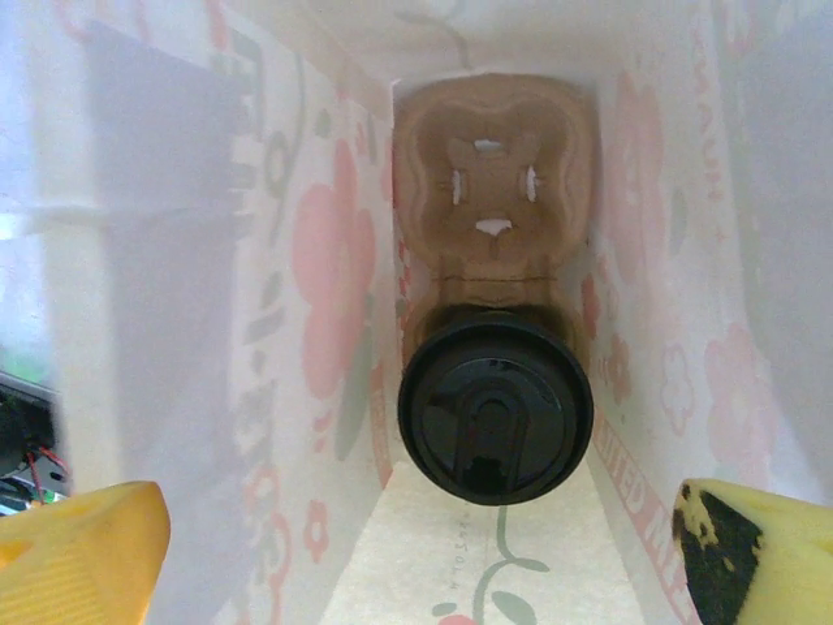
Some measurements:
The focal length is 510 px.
Along the gripper's pointing direction, how far is the fingertip plane from the carrier at pixel (495, 169)? A rough figure will do.
Answer:
242 mm
For this frame, decide whether the end effector is aligned with the carrier at pixel (495, 169) to within 20 mm.
Answer:
No
